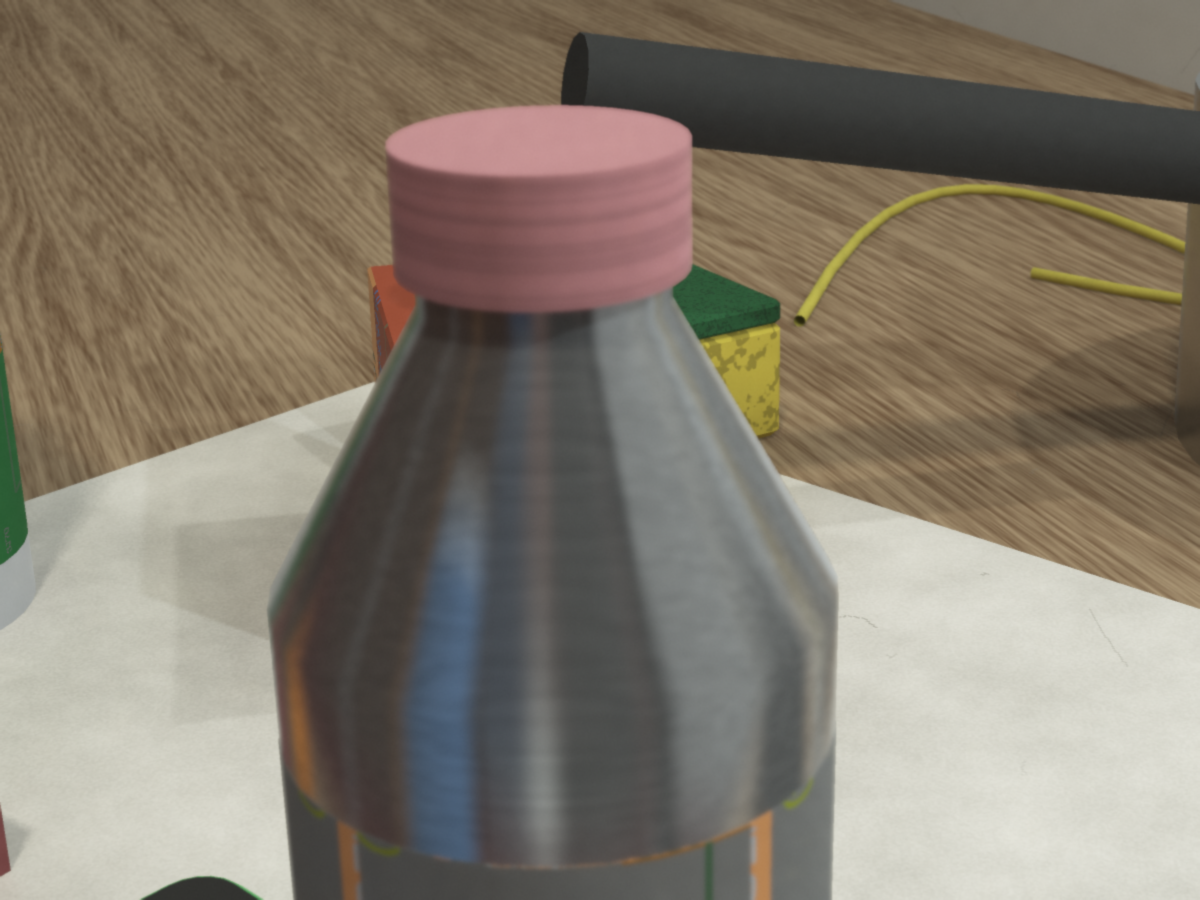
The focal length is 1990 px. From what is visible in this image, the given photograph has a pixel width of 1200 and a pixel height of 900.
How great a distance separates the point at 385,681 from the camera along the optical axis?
0.624 feet

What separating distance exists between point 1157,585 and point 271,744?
0.205 metres

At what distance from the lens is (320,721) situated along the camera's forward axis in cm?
19.7

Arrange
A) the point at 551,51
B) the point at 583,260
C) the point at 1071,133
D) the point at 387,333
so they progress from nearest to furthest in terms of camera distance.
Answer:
the point at 583,260
the point at 387,333
the point at 1071,133
the point at 551,51

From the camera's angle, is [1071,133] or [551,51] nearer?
[1071,133]

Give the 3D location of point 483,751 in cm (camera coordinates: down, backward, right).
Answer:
(2.8, -18.8, -1.1)

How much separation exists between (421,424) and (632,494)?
22mm

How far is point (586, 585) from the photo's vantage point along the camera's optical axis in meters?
0.187

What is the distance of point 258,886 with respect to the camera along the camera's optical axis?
0.355m

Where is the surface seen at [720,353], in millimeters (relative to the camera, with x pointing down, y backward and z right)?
(-26, -530, 32)

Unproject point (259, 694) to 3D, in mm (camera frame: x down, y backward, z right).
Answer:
(52, -420, -72)

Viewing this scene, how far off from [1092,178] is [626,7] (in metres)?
0.776

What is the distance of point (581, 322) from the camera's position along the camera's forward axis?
0.190 metres

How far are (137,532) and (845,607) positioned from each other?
17.8 centimetres

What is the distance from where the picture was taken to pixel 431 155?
0.624 ft

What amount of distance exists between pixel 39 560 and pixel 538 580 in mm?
325

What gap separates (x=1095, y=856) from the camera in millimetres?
358

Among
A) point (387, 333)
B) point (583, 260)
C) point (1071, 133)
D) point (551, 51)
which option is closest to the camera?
point (583, 260)

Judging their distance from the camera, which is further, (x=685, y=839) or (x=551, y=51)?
(x=551, y=51)

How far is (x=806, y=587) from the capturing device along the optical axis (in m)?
0.202

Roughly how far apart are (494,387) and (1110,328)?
47.3cm

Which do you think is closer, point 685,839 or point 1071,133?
point 685,839

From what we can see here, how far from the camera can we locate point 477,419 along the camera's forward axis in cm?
19.0
